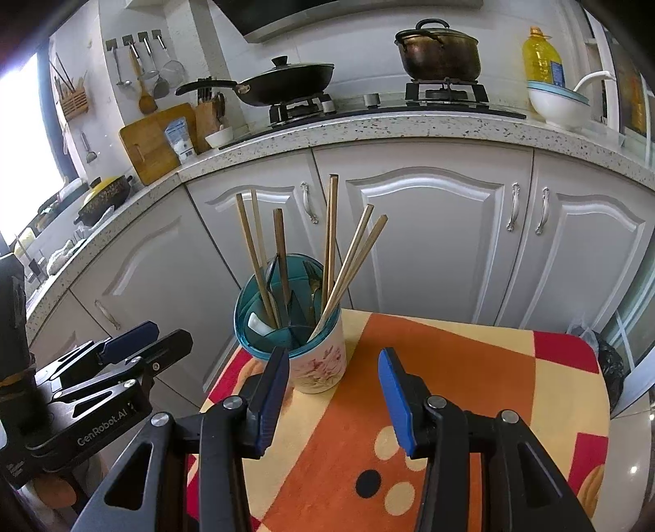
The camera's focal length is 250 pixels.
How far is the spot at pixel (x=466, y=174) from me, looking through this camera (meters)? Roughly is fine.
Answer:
0.39
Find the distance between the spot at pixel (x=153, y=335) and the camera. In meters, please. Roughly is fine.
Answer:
0.18
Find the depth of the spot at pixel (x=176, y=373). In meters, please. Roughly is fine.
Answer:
0.69
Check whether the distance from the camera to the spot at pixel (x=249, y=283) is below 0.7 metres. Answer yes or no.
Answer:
Yes
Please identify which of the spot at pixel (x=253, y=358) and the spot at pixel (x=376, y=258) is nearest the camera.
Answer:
spot at pixel (x=253, y=358)
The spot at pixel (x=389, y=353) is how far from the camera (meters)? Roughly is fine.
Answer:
0.11
